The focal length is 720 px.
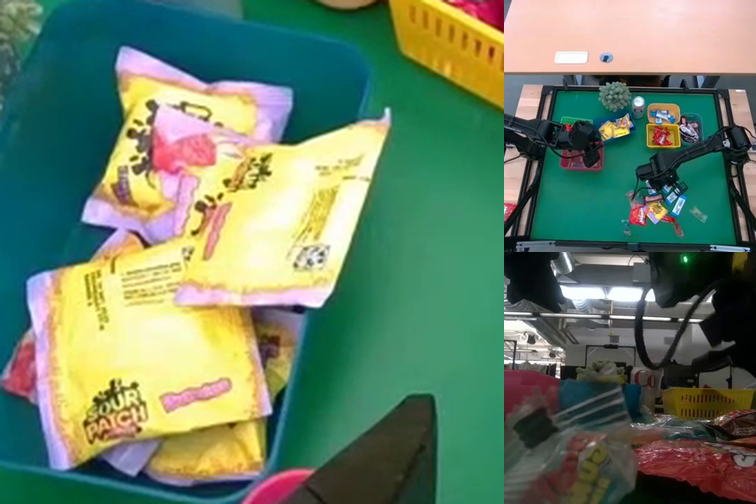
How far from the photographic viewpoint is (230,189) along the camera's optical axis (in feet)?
0.97

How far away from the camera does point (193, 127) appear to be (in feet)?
1.03

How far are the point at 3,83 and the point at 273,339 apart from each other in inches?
5.41

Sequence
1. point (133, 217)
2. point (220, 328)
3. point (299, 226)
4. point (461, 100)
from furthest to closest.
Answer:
point (461, 100)
point (133, 217)
point (220, 328)
point (299, 226)

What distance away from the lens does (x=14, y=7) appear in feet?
0.95

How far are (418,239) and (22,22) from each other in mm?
175

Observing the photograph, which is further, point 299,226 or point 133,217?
point 133,217

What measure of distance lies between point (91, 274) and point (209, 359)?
0.06 metres

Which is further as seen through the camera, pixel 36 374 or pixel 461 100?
pixel 461 100

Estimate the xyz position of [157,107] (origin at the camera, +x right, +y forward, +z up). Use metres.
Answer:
(-0.036, 0.321, 0.059)

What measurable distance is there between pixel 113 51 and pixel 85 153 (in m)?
0.04

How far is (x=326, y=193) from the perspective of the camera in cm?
25.7

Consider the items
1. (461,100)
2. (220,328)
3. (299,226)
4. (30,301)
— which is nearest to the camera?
(299,226)

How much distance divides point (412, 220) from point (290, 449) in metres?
0.12

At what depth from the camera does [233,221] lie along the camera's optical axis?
0.28 m

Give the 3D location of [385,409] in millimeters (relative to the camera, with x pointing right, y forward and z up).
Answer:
(55, 289, -65)

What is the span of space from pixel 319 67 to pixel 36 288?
0.14 metres

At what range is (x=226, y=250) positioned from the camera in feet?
0.89

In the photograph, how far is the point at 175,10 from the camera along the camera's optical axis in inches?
12.22

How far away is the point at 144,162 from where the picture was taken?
31.8 cm

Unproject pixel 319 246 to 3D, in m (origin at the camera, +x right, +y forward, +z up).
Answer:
(0.023, 0.244, 0.002)

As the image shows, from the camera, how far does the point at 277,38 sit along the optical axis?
305mm

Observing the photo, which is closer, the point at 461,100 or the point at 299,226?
the point at 299,226
